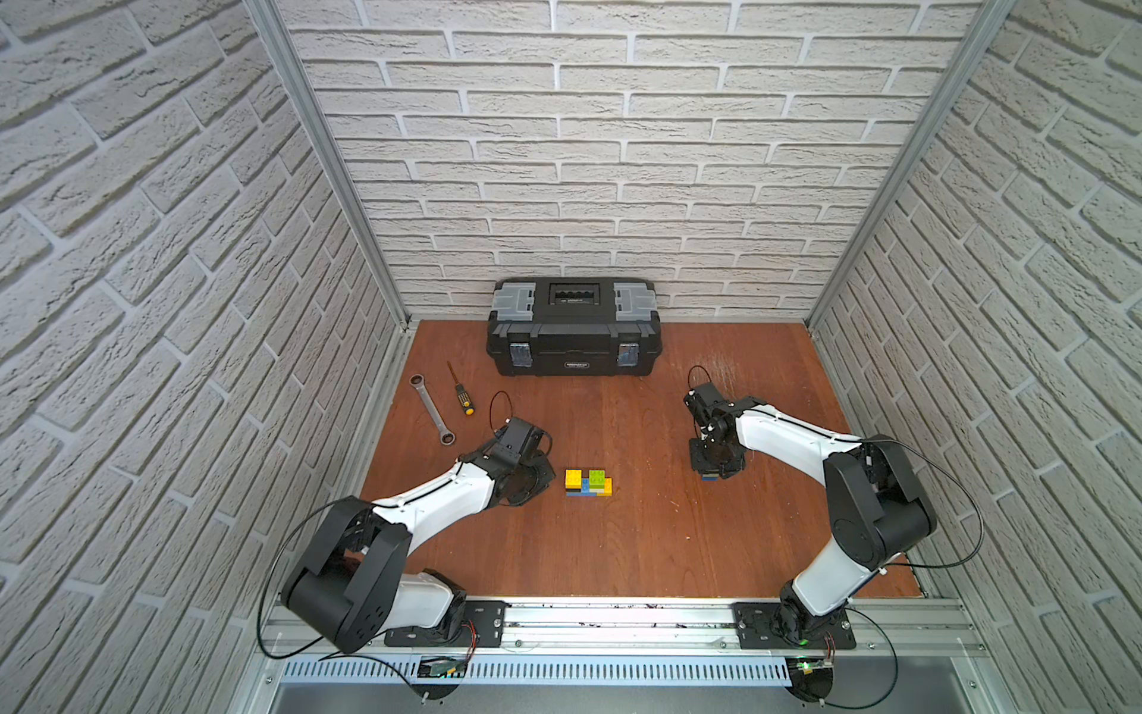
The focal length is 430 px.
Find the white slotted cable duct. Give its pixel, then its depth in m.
(367, 670), 0.714 m
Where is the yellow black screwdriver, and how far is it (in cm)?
(464, 399), 102.5 cm
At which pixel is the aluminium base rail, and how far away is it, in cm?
(543, 629), 77.1 cm
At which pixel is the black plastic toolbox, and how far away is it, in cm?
(537, 326), 97.0 cm
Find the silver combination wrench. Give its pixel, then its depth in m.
(446, 437), 0.986 m
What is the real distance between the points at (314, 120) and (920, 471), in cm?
138.4
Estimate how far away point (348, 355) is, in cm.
99.9
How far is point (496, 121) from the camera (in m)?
0.858
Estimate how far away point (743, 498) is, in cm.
90.8
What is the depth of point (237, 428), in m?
0.678
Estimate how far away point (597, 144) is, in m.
0.893
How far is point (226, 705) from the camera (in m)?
0.674
